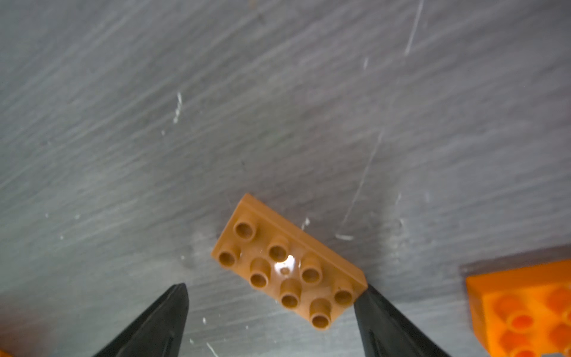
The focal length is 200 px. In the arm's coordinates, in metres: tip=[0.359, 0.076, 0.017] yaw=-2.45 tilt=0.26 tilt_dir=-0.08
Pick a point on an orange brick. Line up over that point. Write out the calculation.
Orange brick: at (288, 265)
Spot straight below the gripper: (279, 293)
Gap right in the image ≈ 0.005 m
Gap up in the image ≈ 0.018 m
Image right, in the arm's axes = (cos(yaw), sin(yaw)) = (cos(-2.45), sin(-2.45)) = (-0.770, -0.638)
Image up, in the arm's axes = (-sin(yaw), cos(yaw)) = (0.638, -0.770)
Move = gap right × image right + gap up × image up = 0.005 × (-0.770, -0.638) + 0.018 × (0.638, -0.770) = (0.008, -0.017) m
Goal = tip + move = (0.359, 0.076) + (0.008, -0.017) = (0.367, 0.059) m
Distance to move = √(0.008² + (-0.017)²) = 0.019 m
Already lined up (within 0.02 m)? 0.019 < 0.02, so yes
